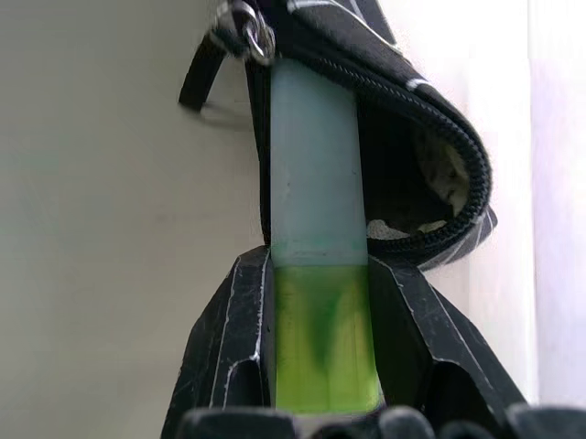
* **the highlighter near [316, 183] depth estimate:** 9 cm
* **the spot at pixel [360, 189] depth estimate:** 9 cm
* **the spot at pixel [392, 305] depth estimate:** 7 cm
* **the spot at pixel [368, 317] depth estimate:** 9 cm
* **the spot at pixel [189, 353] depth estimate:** 6 cm
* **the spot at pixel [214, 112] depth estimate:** 14 cm
